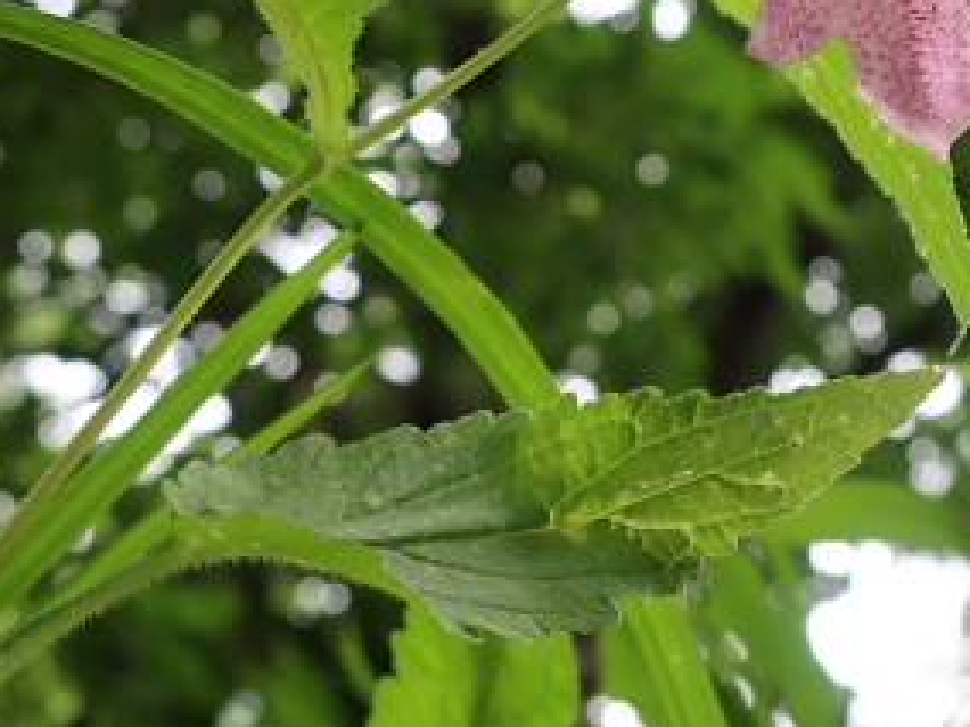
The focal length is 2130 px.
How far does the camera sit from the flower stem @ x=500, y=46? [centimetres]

19.3 cm

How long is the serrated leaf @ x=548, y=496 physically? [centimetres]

6.5 cm

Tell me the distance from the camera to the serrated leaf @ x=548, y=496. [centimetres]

18.3 cm

